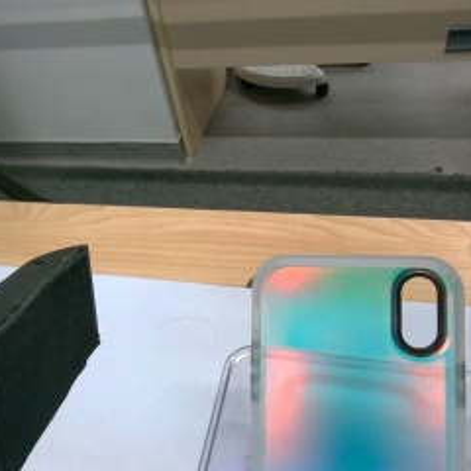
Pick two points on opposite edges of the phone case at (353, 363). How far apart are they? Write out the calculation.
Physical size ~ 7.7 cm
Edges: (252, 363), (464, 363)
Size in the image = 464 - 252 = 212 px
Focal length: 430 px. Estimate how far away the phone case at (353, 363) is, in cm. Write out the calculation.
Distance = focal length * physical size / size in the image = 430 * 7.7 / 212 = 15.6 cm
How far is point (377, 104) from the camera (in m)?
1.67
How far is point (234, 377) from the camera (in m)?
0.24
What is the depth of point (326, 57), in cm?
120.7
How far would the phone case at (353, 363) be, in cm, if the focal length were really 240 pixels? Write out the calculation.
Distance = focal length * physical size / size in the image = 240 * 7.7 / 212 = 8.7 cm
